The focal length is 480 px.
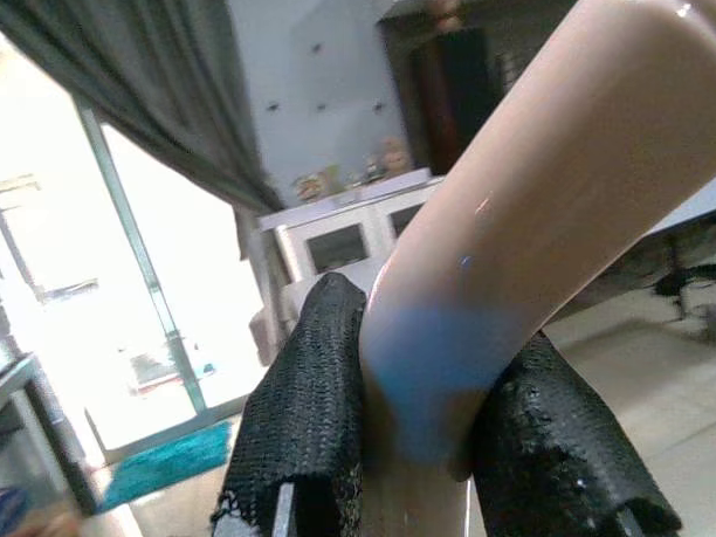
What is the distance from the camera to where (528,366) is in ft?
0.218

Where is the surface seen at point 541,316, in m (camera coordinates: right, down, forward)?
(0.025, 0.006, 0.063)

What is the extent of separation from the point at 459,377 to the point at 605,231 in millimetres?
27

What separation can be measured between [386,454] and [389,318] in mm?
22

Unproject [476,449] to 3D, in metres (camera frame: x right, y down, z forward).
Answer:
(0.017, 0.026, 0.068)

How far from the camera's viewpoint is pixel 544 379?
64mm

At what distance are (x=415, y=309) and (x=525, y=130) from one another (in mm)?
27

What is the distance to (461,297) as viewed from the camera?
0.061 meters

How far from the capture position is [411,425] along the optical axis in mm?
69

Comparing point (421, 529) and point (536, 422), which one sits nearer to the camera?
point (536, 422)

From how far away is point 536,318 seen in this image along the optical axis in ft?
0.206

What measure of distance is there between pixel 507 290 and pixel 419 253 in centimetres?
1.2

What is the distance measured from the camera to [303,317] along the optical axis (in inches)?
3.02

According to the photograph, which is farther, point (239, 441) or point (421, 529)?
point (421, 529)

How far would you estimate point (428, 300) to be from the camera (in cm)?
6.3

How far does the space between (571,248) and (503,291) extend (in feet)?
0.033

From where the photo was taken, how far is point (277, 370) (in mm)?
65

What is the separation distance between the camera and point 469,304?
0.202 feet

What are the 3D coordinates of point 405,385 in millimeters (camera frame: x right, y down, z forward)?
(7, 16, 67)
